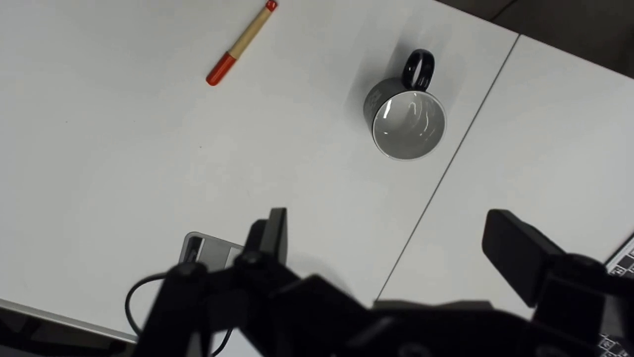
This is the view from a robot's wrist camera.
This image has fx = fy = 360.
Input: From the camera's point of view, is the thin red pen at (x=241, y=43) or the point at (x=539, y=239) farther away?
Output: The thin red pen at (x=241, y=43).
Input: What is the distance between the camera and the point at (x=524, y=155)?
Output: ~52.8 cm.
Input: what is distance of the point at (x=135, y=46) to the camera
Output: ~47.5 cm.
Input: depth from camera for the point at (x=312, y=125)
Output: ~51.5 cm.
